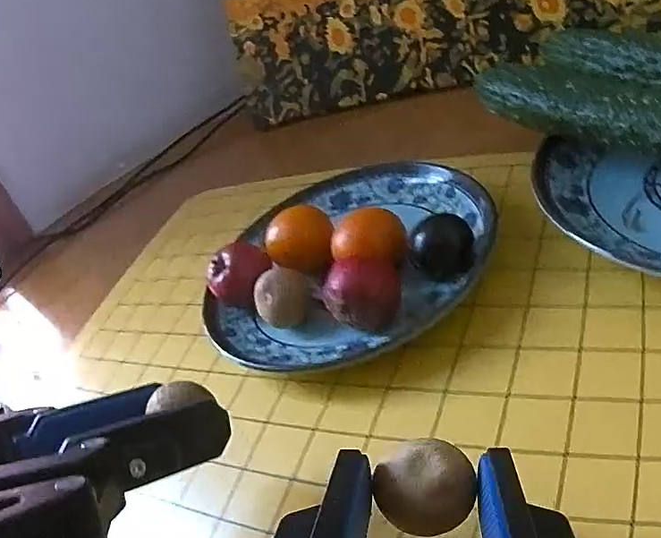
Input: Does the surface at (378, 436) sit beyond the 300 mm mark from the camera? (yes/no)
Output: No
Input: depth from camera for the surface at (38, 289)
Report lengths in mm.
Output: 449 mm
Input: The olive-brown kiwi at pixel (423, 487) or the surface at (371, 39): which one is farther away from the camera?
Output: The surface at (371, 39)
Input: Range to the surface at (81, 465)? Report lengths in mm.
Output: 108 mm
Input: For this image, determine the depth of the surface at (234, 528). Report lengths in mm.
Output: 182 mm
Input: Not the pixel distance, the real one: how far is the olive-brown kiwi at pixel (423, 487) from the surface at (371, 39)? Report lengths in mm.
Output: 399 mm
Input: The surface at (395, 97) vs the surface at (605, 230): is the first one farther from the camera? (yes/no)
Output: Yes
